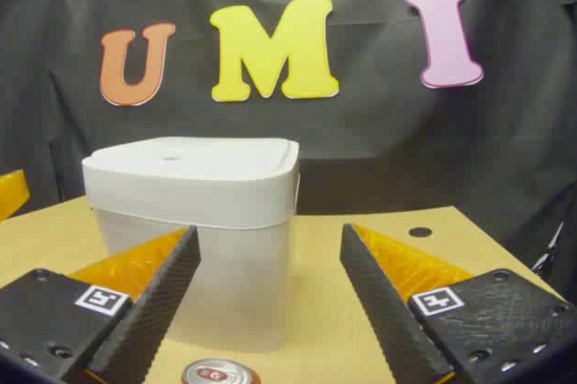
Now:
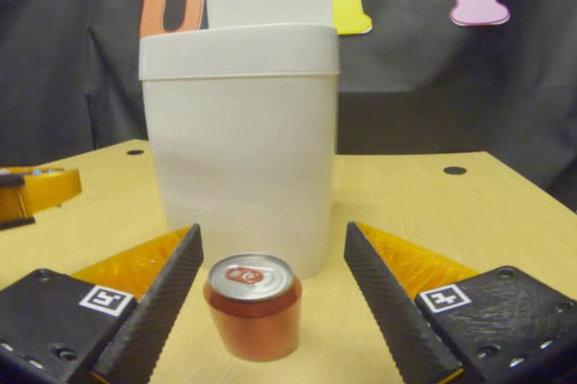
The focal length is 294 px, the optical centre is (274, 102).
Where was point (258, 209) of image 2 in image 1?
[220, 322]
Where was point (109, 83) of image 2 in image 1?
[71, 133]
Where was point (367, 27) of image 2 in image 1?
[334, 90]
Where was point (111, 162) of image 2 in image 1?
[76, 221]
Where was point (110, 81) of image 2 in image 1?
[72, 131]
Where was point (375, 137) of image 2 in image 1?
[339, 202]
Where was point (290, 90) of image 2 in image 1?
[242, 241]
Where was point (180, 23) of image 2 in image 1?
[141, 77]
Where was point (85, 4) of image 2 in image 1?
[47, 45]
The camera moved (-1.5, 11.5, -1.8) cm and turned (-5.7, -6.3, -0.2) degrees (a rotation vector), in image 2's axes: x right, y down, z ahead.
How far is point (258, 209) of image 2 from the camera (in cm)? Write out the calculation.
Match in image 1: (220, 322)
Lens distortion: too large to triangulate
Estimated depth ≈ 25.7 cm
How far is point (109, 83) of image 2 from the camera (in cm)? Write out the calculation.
Match in image 1: (71, 133)
Lens distortion: too large to triangulate
Estimated depth ≈ 101.8 cm
